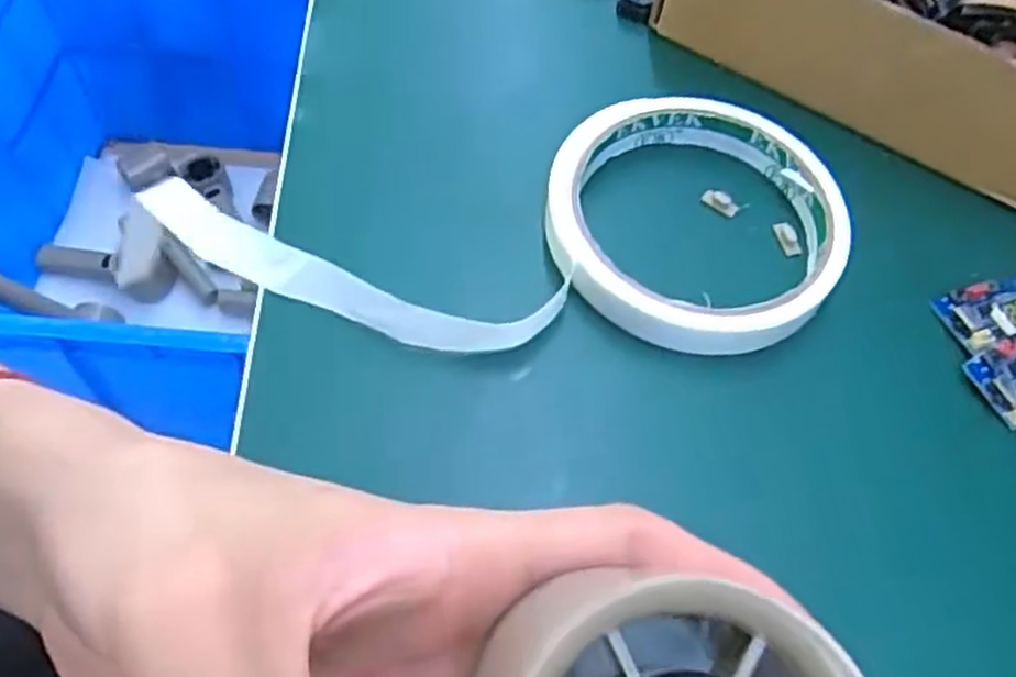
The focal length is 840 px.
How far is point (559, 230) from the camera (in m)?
0.255
